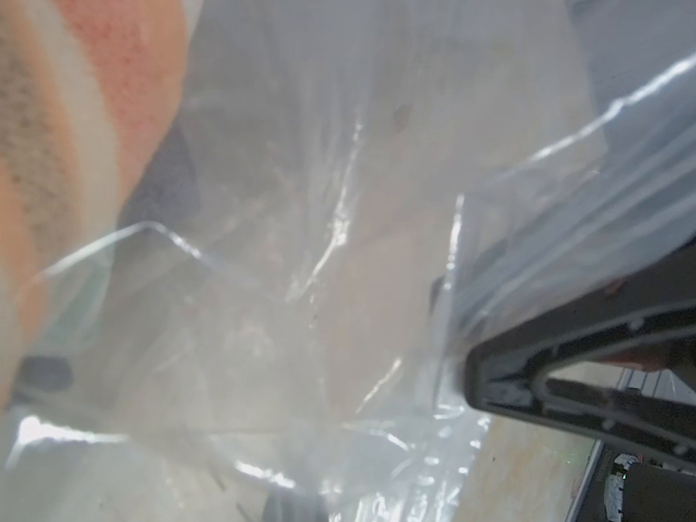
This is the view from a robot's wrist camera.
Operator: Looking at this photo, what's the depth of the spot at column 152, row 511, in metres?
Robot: 0.150 metres
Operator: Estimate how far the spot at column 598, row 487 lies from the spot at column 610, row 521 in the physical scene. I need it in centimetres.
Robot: 2.4 centimetres
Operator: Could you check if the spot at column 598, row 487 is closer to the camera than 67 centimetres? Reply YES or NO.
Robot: YES
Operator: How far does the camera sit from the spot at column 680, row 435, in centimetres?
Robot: 11.4 centimetres
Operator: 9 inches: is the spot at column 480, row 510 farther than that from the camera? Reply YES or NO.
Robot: YES
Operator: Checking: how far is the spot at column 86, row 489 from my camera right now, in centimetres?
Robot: 13.5 centimetres
